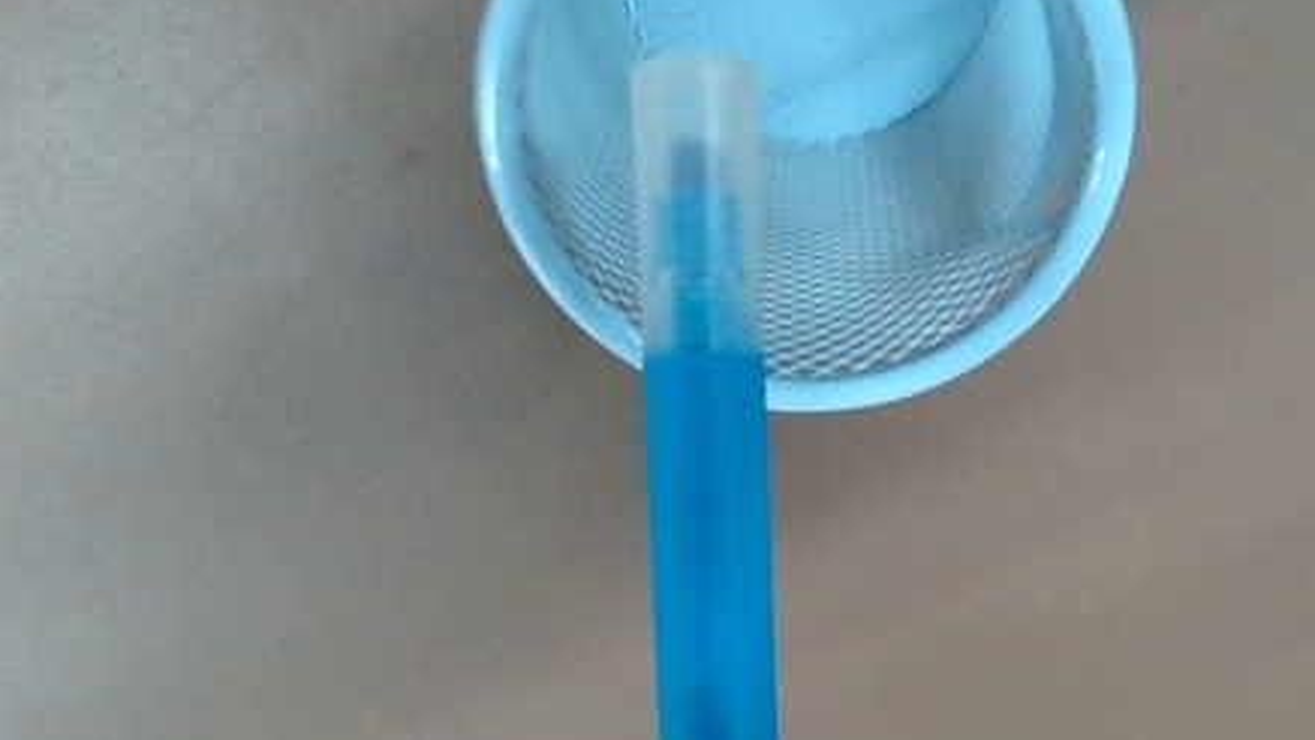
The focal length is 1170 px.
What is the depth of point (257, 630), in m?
0.370
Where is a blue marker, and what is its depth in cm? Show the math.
Position in the image: (693, 106)
Edges: (655, 582), (772, 578)
Size in the image = sqrt((772 - 655)**2 + (582 - 578)**2) = 117 px
Actual size ~ 1.4 cm
Depth = focal length * actual size / size in the image = 1170 * 1.4 / 117 = 14.0 cm
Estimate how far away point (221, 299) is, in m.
0.296
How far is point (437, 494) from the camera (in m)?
0.332
